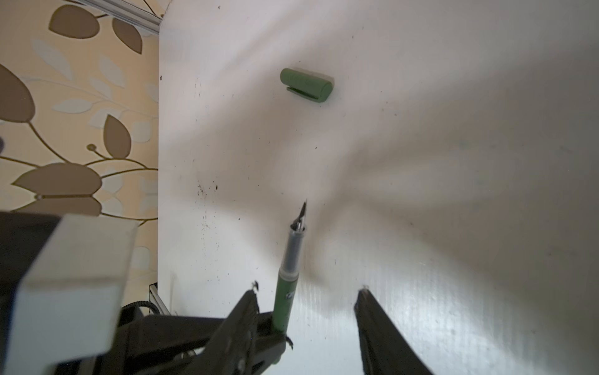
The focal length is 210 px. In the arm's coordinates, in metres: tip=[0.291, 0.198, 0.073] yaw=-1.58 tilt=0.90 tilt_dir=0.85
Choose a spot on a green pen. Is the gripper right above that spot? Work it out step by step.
Green pen: pixel (290, 264)
Going straight down, the gripper lands at: (370, 267)
Offset right in the picture: about -0.019 m
Offset up in the picture: about 0.009 m
Picture right, in the arm's axes = (cos(yaw), sin(yaw)) = (cos(-1.58), sin(-1.58)) = (-0.009, -1.000)
Picture up, in the arm's axes = (-sin(yaw), cos(yaw)) = (1.000, -0.009)
Move = offset right * picture right + offset up * picture up = -0.019 * (-0.009, -1.000) + 0.009 * (1.000, -0.009) = (0.009, 0.019) m
New position = tip + move = (0.291, 0.198) + (0.009, 0.019) = (0.300, 0.217) m
Length of the move = sqrt(0.009^2 + 0.019^2) = 0.021 m
Lined up (within 0.02 m)? 0.021 >= 0.02, so no
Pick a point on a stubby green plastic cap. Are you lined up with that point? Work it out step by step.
Stubby green plastic cap: pixel (313, 87)
Going straight down, the gripper lands at: (370, 267)
Offset right in the picture: about -0.037 m
Offset up in the picture: about 0.125 m
Picture right, in the arm's axes = (cos(yaw), sin(yaw)) = (cos(-1.58), sin(-1.58)) = (-0.009, -1.000)
Picture up, in the arm's axes = (-sin(yaw), cos(yaw)) = (1.000, -0.009)
Move = offset right * picture right + offset up * picture up = -0.037 * (-0.009, -1.000) + 0.125 * (1.000, -0.009) = (0.125, 0.036) m
New position = tip + move = (0.291, 0.198) + (0.125, 0.036) = (0.416, 0.234) m
Length of the move = sqrt(0.125^2 + 0.036^2) = 0.130 m
Lined up (within 0.02 m)? 0.130 >= 0.02, so no
